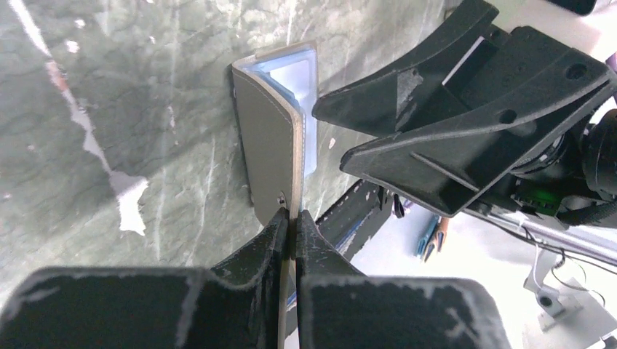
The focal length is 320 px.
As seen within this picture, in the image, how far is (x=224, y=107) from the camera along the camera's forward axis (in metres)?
0.178

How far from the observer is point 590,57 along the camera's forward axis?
0.138 meters

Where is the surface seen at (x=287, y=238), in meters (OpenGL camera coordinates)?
(-0.008, -0.023, -0.116)

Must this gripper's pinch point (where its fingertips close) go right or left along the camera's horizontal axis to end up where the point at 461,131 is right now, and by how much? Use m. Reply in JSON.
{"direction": "right", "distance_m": 0.080}

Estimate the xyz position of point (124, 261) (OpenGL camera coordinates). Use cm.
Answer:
(-9.4, -4.3, -15.9)

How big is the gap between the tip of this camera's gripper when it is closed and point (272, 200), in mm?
28

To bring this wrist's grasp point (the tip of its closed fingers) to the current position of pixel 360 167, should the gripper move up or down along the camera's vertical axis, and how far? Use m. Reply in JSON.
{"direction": "up", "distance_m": 0.022}

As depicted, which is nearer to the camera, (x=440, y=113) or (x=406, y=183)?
(x=406, y=183)

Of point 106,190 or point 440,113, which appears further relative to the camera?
point 440,113

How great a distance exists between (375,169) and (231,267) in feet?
0.329

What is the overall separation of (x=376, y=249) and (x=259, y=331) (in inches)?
18.73

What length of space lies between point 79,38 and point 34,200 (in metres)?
0.065

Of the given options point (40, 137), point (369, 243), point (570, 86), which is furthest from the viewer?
point (369, 243)

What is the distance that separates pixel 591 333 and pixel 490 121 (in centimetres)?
72.4

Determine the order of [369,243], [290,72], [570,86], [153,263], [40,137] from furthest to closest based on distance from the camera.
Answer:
1. [369,243]
2. [290,72]
3. [153,263]
4. [570,86]
5. [40,137]

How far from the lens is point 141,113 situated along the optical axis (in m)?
0.142

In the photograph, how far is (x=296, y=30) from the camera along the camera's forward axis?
203 millimetres

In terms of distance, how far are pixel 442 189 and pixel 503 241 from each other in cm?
96.3

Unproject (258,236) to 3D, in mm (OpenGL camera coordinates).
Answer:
(-17, -20, -107)

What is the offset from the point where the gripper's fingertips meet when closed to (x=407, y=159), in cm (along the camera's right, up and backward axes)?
(5.7, 2.6, -1.2)

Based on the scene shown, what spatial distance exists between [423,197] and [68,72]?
0.177 m

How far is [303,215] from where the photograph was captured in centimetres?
13.2

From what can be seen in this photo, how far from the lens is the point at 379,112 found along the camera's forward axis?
7.90 inches

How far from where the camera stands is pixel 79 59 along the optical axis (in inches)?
4.62

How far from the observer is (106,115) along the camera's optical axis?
5.16 inches

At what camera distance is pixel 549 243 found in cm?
69.0
